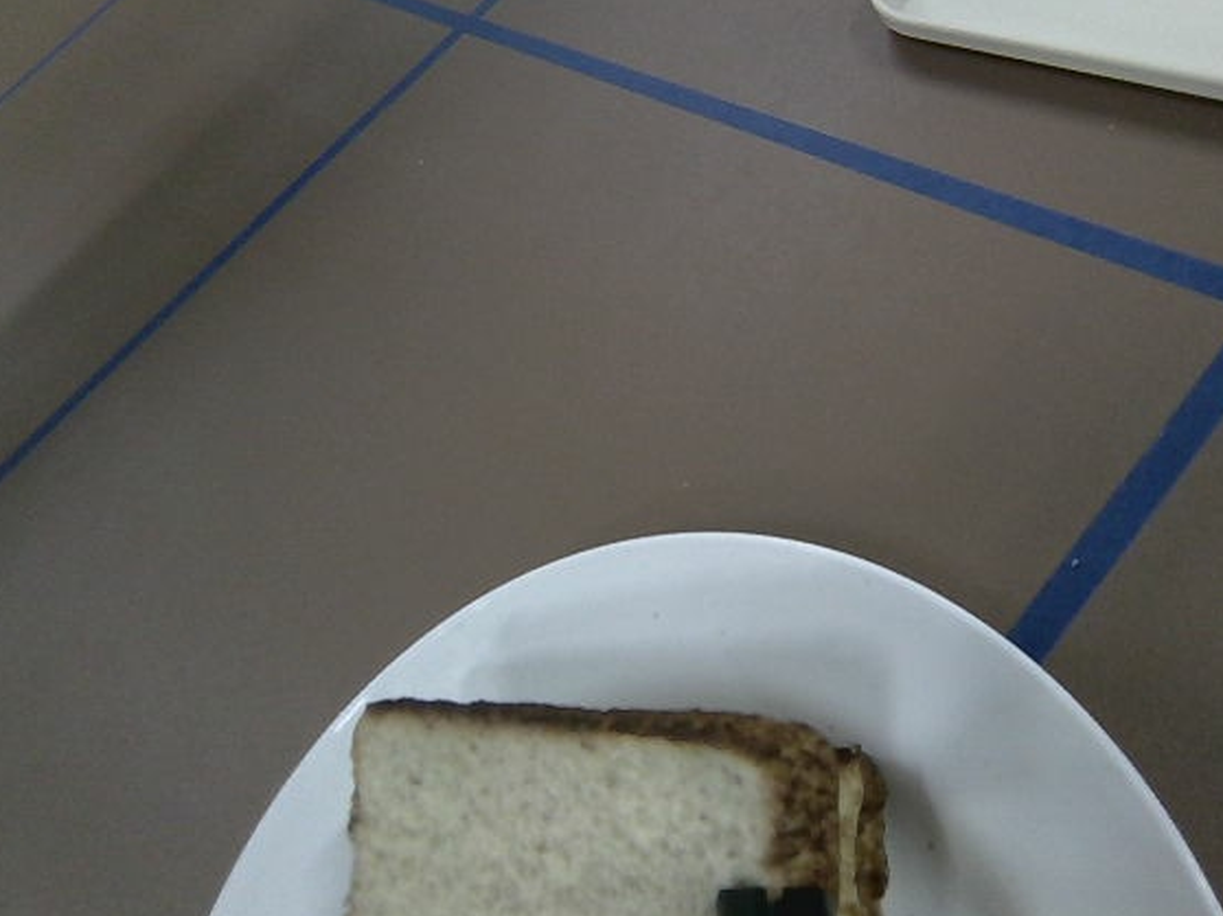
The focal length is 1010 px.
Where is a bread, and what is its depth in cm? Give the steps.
Position in the image: (494, 814)
Edges: (353, 811), (882, 811)
Apparent span = 882 - 353 = 529 px
Physical span ≈ 10.6 cm
Depth = focal length * physical span / apparent span = 1010 * 10.6 / 529 = 20.2 cm
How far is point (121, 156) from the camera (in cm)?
59.9
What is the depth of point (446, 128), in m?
0.466
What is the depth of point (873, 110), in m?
0.357
